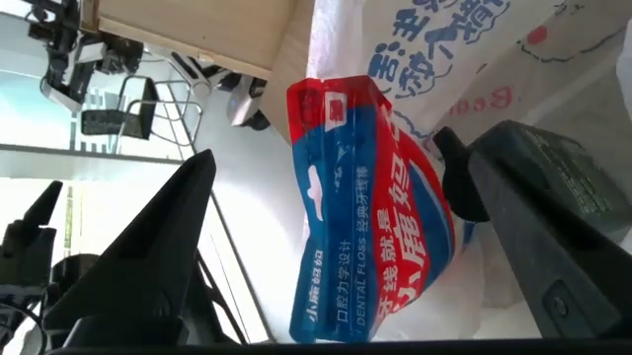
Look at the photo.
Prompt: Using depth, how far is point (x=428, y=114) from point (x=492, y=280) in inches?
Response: about 5.2 in

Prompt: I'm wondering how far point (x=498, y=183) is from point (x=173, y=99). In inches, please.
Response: about 137.6 in

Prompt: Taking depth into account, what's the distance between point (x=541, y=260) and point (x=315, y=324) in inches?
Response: about 4.2 in

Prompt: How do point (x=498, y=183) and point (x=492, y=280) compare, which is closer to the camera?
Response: point (x=498, y=183)

